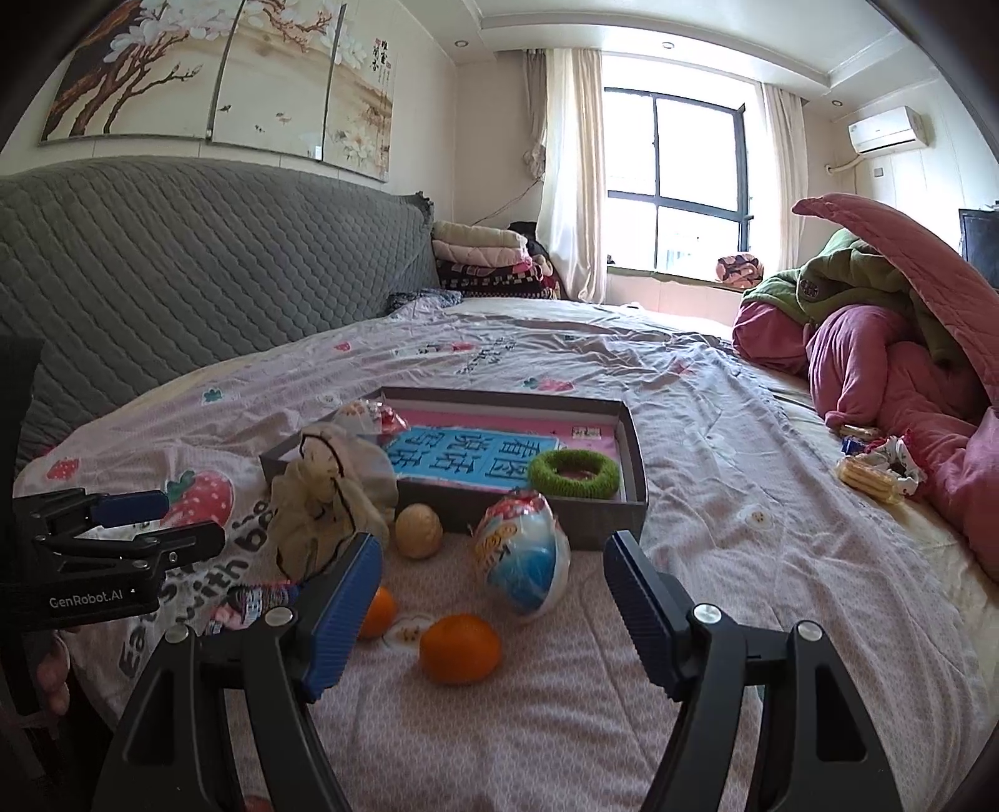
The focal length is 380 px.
The cream cloth pouch @ x=326, y=494 and the beige ball @ x=418, y=530 are seven centimetres apart.
Measured from the camera, the beige ball @ x=418, y=530 is twenty-two centimetres away.
The width of the beige ball @ x=418, y=530 is three centimetres.
Looking through the camera, the grey box @ x=634, y=438 is about thirty-two centimetres away.
